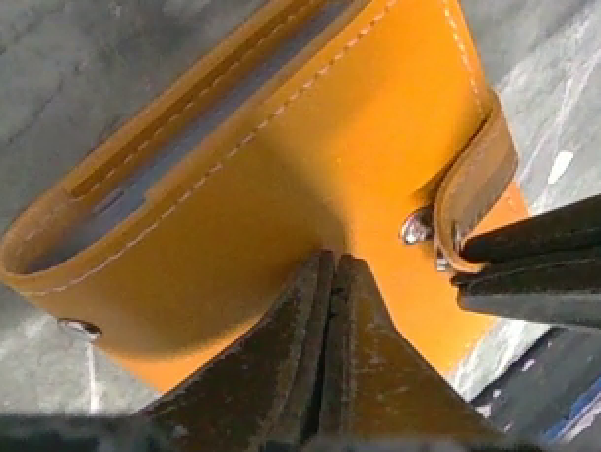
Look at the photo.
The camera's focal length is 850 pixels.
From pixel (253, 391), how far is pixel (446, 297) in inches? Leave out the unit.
4

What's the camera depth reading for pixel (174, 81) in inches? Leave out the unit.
5

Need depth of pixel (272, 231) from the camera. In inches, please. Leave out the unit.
5

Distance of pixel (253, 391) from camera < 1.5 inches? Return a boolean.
False

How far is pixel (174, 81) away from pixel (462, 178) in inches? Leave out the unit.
2

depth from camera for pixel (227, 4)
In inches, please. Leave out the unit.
5

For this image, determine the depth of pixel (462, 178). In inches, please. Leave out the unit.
6

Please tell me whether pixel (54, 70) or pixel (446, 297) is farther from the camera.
pixel (446, 297)

